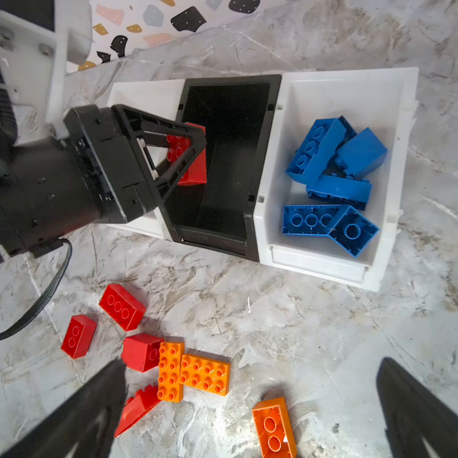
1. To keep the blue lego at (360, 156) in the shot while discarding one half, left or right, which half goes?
left
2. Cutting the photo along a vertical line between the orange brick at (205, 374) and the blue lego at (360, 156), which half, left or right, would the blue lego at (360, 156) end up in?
right
